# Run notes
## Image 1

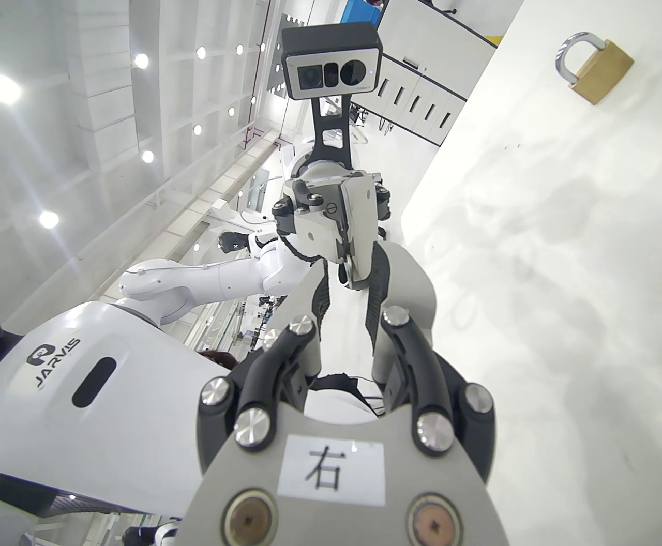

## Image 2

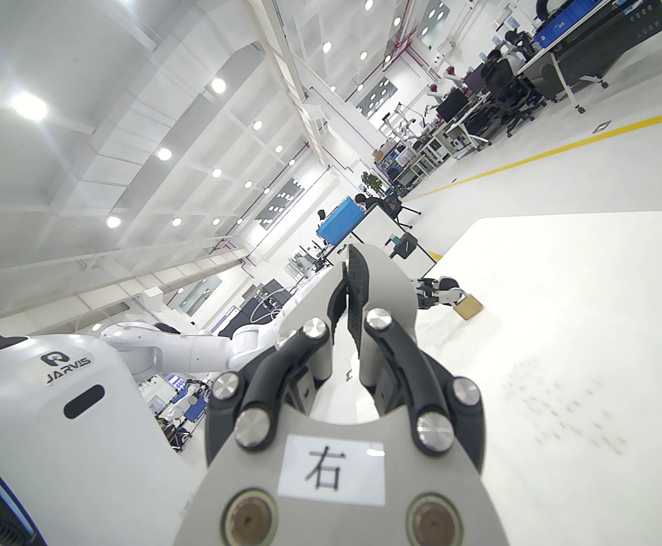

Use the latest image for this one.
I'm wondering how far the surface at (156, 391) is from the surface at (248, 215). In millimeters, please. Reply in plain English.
Looks like 4482 millimetres.
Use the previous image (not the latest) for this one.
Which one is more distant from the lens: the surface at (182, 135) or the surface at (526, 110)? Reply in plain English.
The surface at (182, 135) is further.
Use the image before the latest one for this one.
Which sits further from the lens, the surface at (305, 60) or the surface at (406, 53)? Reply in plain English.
The surface at (406, 53) is more distant.
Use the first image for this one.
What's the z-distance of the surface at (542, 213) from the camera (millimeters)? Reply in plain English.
Close to 238 millimetres.
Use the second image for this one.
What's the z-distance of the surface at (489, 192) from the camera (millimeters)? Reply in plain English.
Around 2814 millimetres.
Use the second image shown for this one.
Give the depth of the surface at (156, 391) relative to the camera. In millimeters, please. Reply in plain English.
Approximately 4675 millimetres.
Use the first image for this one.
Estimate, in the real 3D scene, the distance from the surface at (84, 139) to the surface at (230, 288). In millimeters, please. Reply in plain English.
That's roughly 3723 millimetres.
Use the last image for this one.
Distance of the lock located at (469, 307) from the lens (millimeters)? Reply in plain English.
I'd say 473 millimetres.
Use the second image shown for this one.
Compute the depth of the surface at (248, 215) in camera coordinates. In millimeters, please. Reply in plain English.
The surface at (248, 215) sits about 6482 millimetres away.
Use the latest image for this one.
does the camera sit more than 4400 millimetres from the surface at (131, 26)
No
